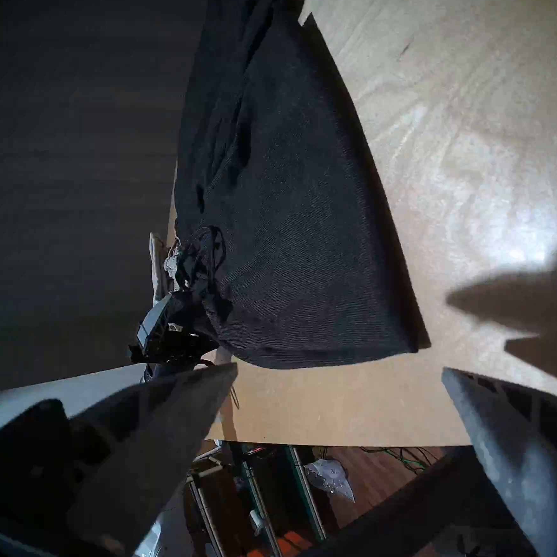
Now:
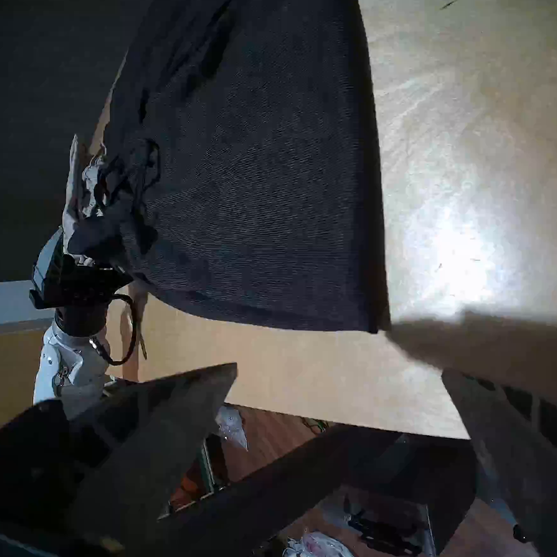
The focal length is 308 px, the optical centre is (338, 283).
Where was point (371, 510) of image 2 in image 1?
[488, 545]
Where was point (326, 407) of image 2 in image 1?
[392, 431]
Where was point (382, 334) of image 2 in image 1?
[423, 352]
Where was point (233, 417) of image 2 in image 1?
[336, 469]
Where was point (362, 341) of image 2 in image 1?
[409, 362]
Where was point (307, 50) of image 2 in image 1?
[309, 126]
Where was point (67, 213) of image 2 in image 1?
[156, 300]
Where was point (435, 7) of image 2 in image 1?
[397, 55]
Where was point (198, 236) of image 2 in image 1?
[263, 298]
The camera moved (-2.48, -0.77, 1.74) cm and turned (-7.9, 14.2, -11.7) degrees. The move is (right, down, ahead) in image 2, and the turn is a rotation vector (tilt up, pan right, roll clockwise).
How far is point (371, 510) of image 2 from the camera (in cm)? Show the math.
Same point in image 1: (488, 545)
Lens distortion: too large to triangulate
Estimated depth ≈ 69.0 cm
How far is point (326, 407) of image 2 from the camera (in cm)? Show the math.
Same point in image 1: (392, 431)
Lens distortion: small
Corrected for the turn = (392, 431) rotated by (7.9, -14.2, 11.7) degrees = (289, 381)
Parallax in x = 289 − 326 = -37 px
Pixels from centre = 289 − 338 = -49 px
Depth = (focal length × move right − pixels from centre × move ahead) ÷ parallax = (308 × (-2.48) − (-49) × 1.74) ÷ (-37) = (-763.84 − (-85.26)) ÷ (-37) = -678.58 ÷ (-37) = 18.3 cm
